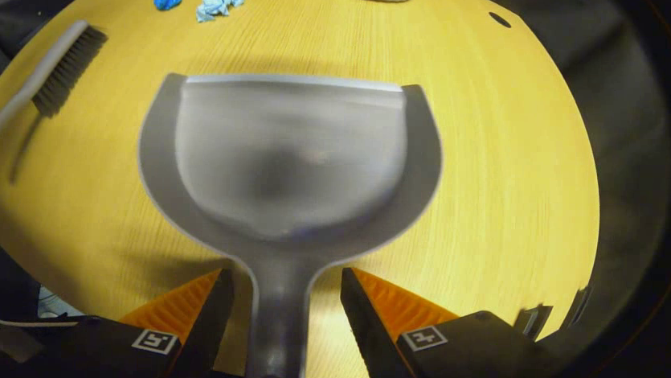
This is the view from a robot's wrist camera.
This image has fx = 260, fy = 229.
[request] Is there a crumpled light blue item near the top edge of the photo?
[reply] Yes, there is.
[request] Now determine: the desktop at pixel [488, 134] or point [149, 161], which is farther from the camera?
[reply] desktop at pixel [488, 134]
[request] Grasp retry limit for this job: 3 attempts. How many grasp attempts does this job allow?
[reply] The job allows 3 attempts.
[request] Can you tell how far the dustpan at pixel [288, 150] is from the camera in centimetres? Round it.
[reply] 17
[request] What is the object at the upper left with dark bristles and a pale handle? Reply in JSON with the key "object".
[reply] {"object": "brush"}
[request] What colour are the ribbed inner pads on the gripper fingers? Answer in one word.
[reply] Orange
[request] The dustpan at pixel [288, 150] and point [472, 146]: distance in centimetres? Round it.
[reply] 16
